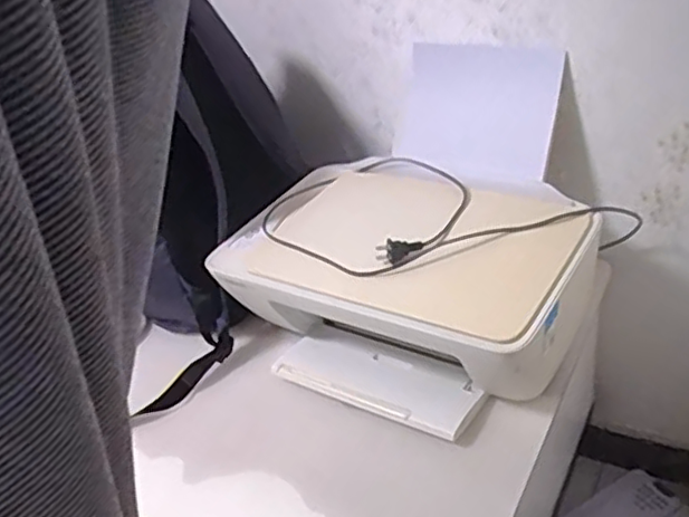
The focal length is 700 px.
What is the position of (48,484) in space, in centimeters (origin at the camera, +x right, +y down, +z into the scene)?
(-5.4, 4.1, 12.9)

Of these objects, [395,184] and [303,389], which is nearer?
[303,389]

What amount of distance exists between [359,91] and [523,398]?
0.503 metres

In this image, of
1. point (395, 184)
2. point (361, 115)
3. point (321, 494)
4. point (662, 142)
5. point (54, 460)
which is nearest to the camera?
point (54, 460)

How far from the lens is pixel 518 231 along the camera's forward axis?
0.777m

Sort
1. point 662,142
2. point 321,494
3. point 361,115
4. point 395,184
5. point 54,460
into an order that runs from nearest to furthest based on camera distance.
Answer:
point 54,460 < point 321,494 < point 662,142 < point 395,184 < point 361,115

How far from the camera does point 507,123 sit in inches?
35.82

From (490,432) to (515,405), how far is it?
4.7 centimetres

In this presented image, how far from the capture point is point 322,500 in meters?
0.709

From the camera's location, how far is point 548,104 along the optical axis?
0.874 m

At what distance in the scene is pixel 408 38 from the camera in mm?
929

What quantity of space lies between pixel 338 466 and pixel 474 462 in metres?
0.144

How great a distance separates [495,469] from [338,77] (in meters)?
0.602

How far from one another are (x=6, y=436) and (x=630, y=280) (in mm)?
972

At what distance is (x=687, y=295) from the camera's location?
0.908 metres

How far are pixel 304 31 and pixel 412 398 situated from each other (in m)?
0.554

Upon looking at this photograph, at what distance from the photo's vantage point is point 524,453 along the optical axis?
703mm

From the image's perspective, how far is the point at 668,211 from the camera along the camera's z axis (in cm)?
86.5

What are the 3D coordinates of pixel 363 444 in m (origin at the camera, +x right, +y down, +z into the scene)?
(0.021, 0.203, 0.754)

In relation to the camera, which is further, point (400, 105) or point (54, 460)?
point (400, 105)

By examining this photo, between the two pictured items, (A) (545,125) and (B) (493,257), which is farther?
(A) (545,125)

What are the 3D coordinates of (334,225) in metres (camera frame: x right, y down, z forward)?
(-0.014, -0.046, 0.968)

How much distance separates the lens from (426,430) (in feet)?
2.449
